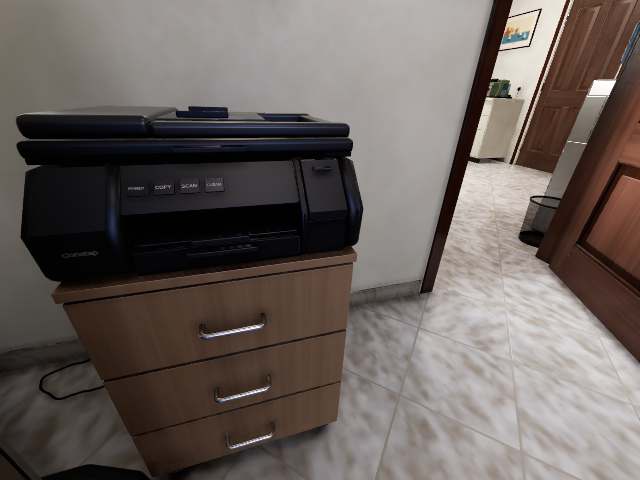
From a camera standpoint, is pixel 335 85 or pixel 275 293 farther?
pixel 335 85

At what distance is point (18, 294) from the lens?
815 millimetres

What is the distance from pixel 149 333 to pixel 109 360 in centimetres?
7.8

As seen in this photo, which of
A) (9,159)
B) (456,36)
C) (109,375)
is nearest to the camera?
(109,375)

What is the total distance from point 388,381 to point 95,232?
0.907 metres

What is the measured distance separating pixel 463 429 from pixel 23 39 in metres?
1.450

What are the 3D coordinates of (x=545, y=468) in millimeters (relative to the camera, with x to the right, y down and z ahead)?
(587, 595, 711)

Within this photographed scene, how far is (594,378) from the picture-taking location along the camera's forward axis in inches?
37.46

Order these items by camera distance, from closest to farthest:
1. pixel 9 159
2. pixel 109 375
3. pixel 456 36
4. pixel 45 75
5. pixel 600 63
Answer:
pixel 109 375
pixel 45 75
pixel 9 159
pixel 456 36
pixel 600 63

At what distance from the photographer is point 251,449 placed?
0.728 meters

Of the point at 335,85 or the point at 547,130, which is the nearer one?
the point at 335,85

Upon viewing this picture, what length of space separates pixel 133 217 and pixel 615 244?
1.723 m

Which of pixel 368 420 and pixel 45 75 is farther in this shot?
pixel 368 420

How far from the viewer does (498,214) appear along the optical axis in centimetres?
232.4

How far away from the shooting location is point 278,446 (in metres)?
0.736

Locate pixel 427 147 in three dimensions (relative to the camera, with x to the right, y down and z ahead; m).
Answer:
(0.391, -0.336, 0.994)

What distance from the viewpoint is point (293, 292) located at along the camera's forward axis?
483 millimetres

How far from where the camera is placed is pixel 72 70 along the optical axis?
0.631m

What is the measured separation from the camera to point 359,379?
92.0 cm

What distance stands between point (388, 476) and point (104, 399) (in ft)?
2.784

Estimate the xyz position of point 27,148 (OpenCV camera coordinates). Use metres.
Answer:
(-0.367, -0.115, 0.343)

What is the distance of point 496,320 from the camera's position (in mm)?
1190

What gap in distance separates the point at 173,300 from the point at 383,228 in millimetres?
846
